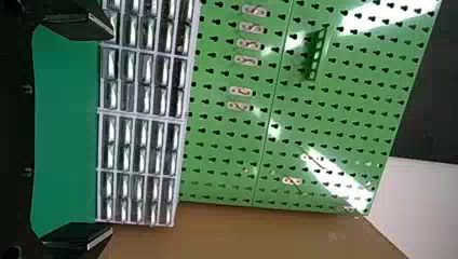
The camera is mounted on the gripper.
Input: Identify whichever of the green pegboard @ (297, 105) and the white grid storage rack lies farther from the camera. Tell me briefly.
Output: The more distant is the green pegboard.
